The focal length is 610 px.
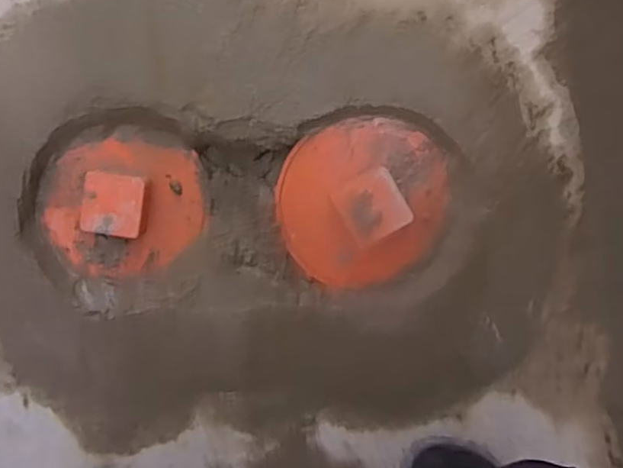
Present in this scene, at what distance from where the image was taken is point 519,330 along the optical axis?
1.949 feet

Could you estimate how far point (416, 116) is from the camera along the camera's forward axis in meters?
0.555

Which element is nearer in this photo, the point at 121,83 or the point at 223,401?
the point at 121,83

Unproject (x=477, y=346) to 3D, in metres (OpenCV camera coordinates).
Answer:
(0.156, 0.104, 0.599)

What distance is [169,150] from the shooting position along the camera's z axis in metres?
0.574

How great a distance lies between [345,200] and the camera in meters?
0.557

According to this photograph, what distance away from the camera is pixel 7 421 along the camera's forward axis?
0.609 m

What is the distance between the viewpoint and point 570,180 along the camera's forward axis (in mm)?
567

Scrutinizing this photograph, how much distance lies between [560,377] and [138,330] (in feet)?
1.324

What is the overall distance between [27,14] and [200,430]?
0.429m

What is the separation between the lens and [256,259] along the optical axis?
22.90 inches

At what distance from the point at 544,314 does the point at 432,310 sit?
102mm

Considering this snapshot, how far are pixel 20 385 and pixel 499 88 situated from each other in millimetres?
539

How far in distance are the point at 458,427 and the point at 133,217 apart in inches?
14.63

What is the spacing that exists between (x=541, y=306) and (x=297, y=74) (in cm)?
31.3

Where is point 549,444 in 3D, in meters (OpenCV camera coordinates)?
(0.226, 0.199, 0.618)

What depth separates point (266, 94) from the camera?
54.7 centimetres

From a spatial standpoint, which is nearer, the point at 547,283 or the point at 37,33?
the point at 37,33

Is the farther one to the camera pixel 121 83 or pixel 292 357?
pixel 292 357

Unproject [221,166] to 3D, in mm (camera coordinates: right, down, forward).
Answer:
(-88, -66, 583)

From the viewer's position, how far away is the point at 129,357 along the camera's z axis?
0.590 meters
